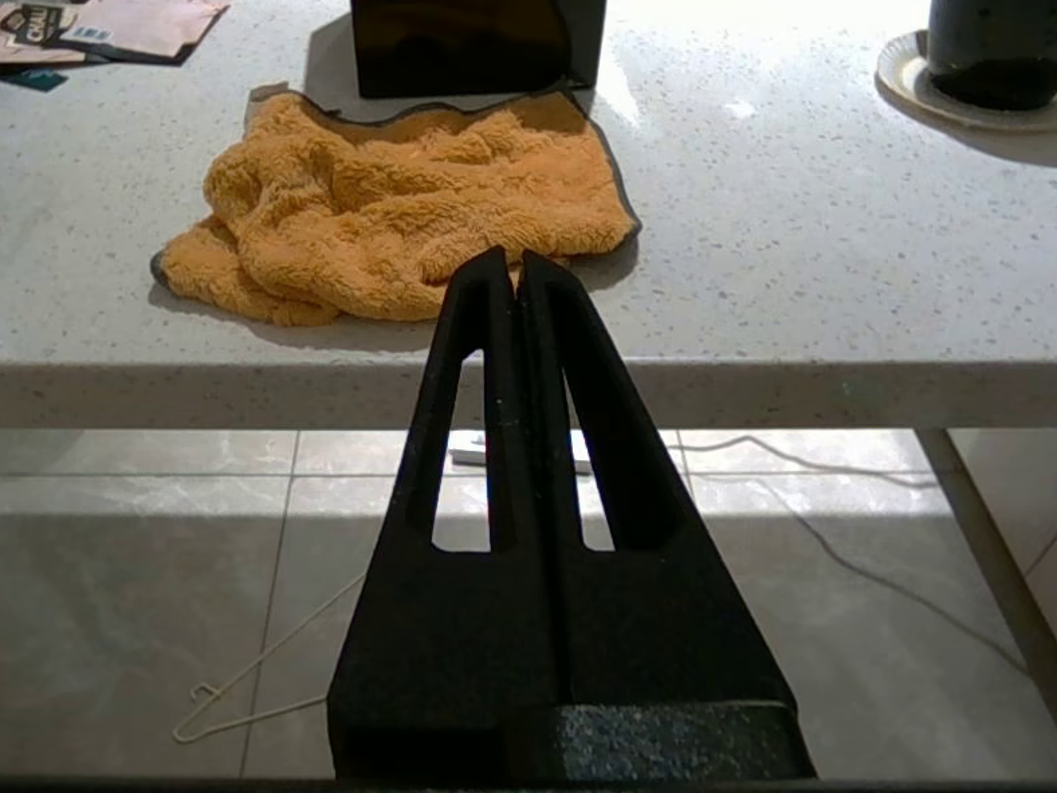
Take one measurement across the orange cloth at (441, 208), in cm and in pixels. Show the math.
Physical span ≈ 18.4 cm
Endpoints: (212, 208), (628, 208)
Apparent span = 628 - 212 = 416 px
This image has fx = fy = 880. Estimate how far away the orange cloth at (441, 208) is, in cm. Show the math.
Distance = focal length × physical span / apparent span = 880 × 18.4 / 416 = 38.9 cm
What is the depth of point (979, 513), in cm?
136.1
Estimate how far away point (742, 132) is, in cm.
45.5
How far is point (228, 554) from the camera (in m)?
1.397
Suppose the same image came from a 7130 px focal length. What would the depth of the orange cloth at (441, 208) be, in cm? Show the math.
Distance = focal length × physical span / apparent span = 7130 × 18.4 / 416 = 315.4 cm
